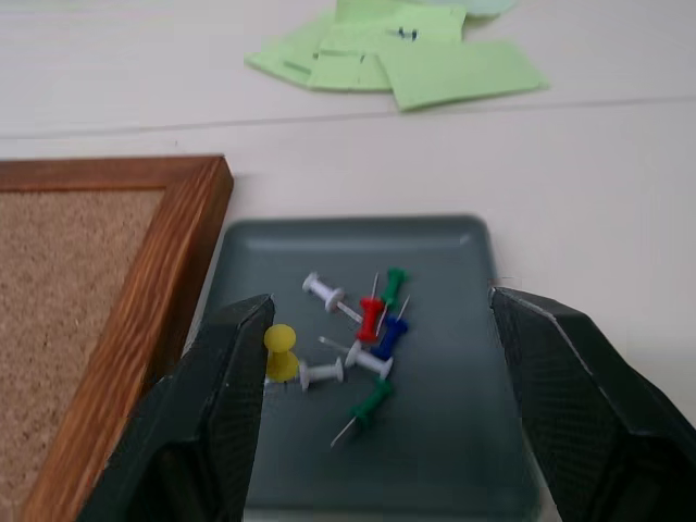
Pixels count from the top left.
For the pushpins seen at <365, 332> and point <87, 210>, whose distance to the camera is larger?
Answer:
Point <87, 210>.
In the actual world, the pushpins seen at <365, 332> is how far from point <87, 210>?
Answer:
119 mm.
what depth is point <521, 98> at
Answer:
225 mm.
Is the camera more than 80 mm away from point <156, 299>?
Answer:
Yes.
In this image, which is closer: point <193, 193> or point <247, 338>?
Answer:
Point <247, 338>.
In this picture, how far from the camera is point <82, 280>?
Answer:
146 mm.
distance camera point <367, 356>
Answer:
137 mm.
